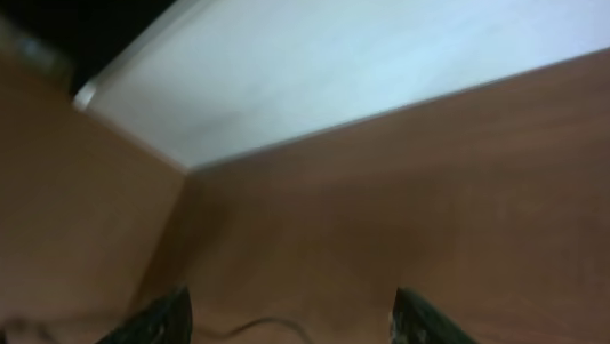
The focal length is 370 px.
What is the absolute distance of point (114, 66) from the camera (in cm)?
83.7

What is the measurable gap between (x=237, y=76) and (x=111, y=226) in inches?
24.65

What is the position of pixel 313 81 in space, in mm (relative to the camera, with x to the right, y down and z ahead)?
(16, -171, 704)

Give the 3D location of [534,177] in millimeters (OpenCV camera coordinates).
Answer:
(310, 8, 508)

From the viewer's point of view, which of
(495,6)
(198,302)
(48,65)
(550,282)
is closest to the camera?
(550,282)

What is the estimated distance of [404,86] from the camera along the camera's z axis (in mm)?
660

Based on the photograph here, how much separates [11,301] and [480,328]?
986mm

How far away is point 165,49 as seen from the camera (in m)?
0.722

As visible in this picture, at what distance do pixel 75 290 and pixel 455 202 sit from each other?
0.943 m

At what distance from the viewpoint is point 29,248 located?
888mm

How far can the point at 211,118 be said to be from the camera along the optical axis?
0.882 m

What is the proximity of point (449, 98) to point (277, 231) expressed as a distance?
1.403 ft

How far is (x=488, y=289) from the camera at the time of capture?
1.539ft

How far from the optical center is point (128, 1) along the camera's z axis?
0.694m

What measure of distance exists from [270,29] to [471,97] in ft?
1.202

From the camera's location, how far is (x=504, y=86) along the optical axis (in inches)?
24.32

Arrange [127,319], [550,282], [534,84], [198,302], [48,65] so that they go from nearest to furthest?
[550,282] < [534,84] < [198,302] < [48,65] < [127,319]

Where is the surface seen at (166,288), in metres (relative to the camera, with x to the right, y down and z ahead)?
(-0.360, 0.303, 0.952)

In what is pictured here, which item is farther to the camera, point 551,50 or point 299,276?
point 299,276

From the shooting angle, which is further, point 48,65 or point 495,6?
point 48,65

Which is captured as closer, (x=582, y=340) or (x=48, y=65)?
(x=582, y=340)

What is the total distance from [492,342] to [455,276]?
0.298 ft

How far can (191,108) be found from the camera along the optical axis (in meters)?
0.871
